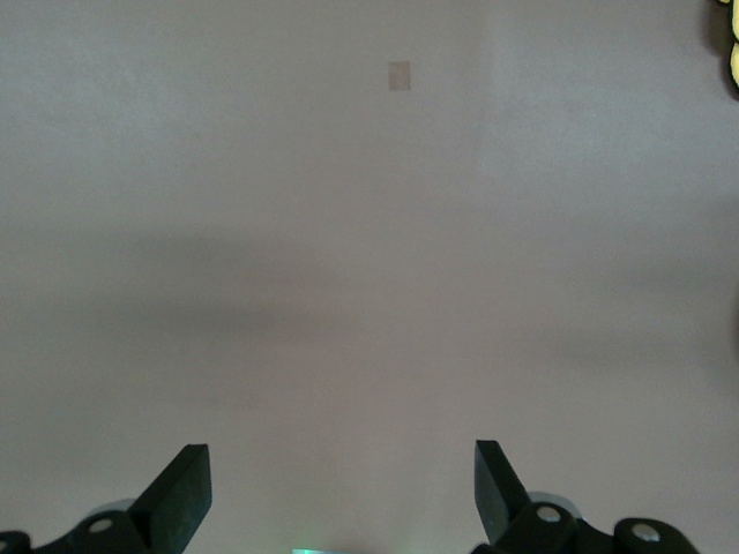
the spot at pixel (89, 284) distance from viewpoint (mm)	545
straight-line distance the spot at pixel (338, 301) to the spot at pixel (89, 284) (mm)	307
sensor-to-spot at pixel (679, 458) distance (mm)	590
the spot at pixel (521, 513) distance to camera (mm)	108
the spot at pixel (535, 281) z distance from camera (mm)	535
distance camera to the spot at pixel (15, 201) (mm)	522
